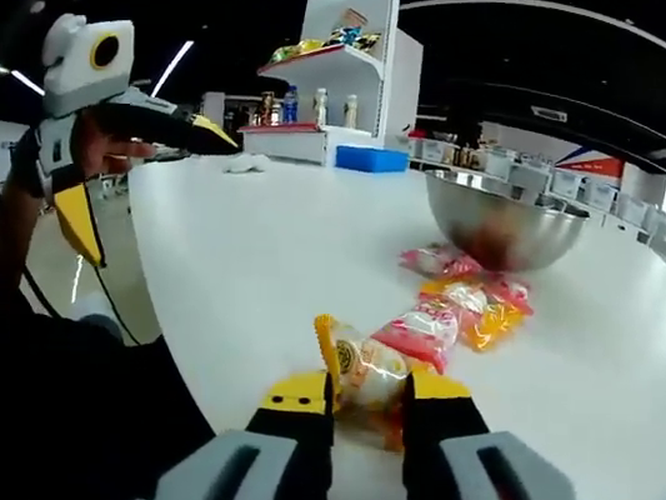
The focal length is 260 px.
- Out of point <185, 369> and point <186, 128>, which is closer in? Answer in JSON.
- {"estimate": "point <185, 369>"}
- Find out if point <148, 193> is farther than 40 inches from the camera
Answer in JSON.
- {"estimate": false}
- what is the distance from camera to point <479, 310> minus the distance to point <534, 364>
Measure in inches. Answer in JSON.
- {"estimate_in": 1.5}
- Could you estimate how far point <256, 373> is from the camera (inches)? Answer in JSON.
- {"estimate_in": 4.9}
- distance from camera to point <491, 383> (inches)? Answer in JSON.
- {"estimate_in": 4.6}
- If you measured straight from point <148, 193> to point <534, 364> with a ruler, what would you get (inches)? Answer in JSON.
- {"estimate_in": 28.6}
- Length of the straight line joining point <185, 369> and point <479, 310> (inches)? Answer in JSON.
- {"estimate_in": 7.5}
